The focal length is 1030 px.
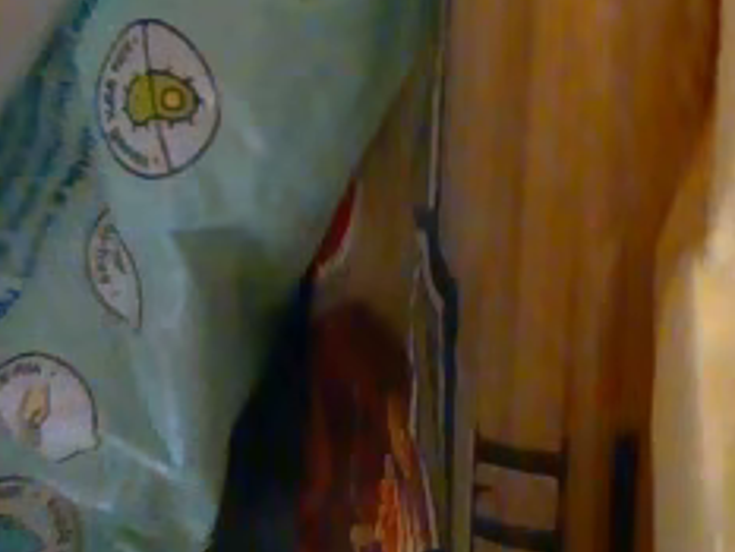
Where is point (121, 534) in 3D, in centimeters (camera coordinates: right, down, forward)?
(-2.5, 2.7, 11.7)

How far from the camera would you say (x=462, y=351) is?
3.10 inches

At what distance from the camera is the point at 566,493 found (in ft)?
0.242

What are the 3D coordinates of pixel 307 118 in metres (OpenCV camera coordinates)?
(-0.005, -0.015, 0.098)

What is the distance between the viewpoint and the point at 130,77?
0.325 ft

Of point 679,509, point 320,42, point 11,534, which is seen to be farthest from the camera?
point 11,534

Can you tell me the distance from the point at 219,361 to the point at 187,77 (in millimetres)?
28

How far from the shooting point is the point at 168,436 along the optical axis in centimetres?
10.9

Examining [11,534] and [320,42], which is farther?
[11,534]

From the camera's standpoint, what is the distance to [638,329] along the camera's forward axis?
2.85 inches

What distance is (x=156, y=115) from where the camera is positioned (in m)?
0.099

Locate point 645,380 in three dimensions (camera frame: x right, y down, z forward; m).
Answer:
(0.020, 0.008, 0.073)

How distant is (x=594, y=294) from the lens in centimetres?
7.2

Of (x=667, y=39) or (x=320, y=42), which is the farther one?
(x=320, y=42)

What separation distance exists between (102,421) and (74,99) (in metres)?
0.032

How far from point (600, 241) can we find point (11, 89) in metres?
0.058

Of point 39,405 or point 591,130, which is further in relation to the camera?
point 39,405

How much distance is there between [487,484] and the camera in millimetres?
76

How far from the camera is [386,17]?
3.73 inches

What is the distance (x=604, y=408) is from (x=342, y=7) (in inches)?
1.74

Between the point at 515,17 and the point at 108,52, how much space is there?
0.042m

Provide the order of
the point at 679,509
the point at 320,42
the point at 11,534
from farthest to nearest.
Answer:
the point at 11,534 → the point at 320,42 → the point at 679,509
